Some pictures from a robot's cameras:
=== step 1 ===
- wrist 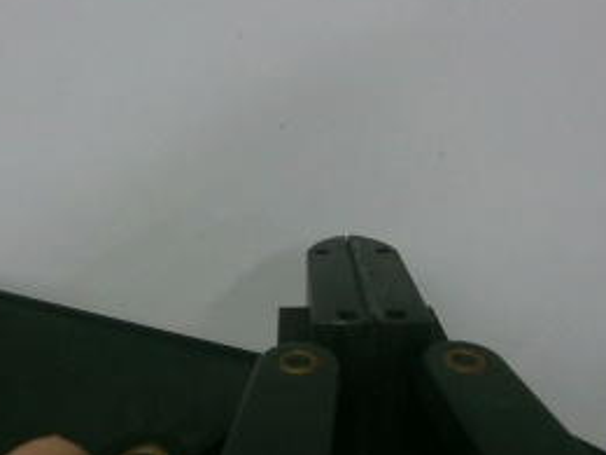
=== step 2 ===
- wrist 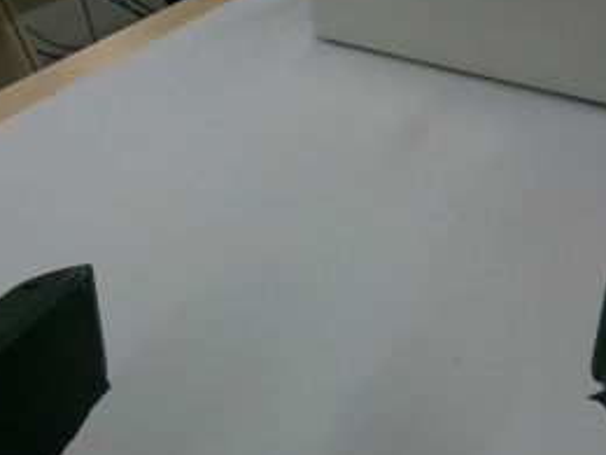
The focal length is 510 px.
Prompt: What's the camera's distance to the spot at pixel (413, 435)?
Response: It's about 18.2 cm away.

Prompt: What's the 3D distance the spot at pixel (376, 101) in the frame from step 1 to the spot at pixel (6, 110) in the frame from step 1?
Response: I'd say 10.8 cm.

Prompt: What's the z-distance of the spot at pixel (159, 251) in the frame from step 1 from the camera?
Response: It's 12.6 cm away.

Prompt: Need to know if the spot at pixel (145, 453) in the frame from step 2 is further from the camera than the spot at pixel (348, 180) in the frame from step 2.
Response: no

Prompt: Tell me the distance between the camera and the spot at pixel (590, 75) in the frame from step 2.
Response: The camera is 31.5 cm from the spot at pixel (590, 75) in the frame from step 2.

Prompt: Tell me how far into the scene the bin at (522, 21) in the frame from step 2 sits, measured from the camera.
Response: I'd say 31.8 cm.

